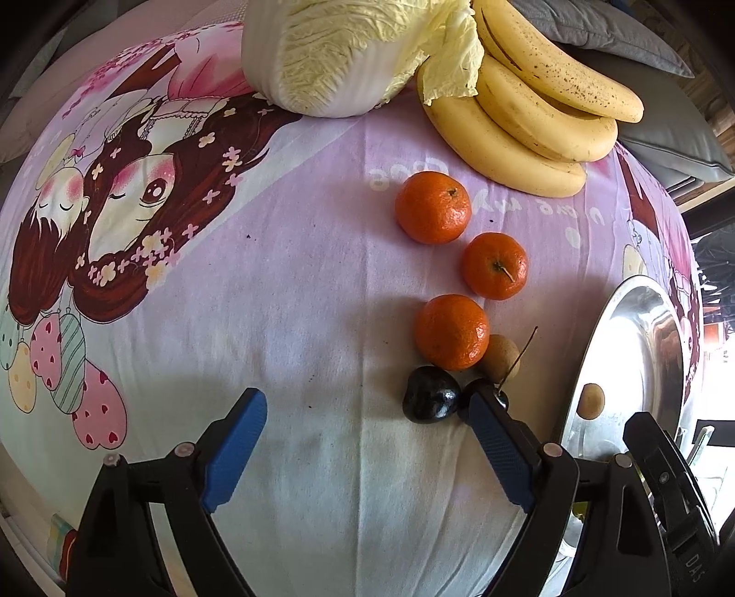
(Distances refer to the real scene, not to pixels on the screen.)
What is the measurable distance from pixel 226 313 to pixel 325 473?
9.9 centimetres

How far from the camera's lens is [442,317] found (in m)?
0.13

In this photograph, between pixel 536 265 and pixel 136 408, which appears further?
pixel 536 265

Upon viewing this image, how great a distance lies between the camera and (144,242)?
13.5 cm

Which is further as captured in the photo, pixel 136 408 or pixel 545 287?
pixel 545 287

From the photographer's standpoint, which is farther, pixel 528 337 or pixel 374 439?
pixel 528 337

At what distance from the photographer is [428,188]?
13.5 centimetres

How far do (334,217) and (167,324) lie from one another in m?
0.11

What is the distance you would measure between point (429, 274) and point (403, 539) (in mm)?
159

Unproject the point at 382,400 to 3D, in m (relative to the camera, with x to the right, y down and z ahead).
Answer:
(0.008, 0.044, 0.141)

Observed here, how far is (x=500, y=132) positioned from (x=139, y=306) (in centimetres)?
26.7

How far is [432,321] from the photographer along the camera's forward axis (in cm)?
13.6

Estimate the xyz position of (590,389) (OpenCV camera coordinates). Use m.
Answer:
(0.154, 0.051, 0.144)

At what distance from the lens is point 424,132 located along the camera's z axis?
6.79 inches

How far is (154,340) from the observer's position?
0.13 m

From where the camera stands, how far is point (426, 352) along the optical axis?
14.0cm

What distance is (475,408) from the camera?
0.373ft

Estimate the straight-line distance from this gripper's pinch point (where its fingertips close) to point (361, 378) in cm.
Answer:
1.1

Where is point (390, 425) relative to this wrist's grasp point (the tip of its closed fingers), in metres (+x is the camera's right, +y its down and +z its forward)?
(0.013, 0.022, 0.008)

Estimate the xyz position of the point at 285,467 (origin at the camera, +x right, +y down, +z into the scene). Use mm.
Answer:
(-42, 79, 127)

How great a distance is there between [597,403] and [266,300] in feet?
0.73

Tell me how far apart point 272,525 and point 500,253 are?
0.20 meters

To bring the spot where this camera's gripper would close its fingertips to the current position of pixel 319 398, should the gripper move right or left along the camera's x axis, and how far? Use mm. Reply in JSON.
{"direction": "left", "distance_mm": 23}

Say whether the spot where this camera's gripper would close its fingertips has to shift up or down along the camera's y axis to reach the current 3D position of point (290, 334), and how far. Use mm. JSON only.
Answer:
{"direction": "up", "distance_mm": 25}

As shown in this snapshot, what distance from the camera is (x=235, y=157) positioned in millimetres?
151
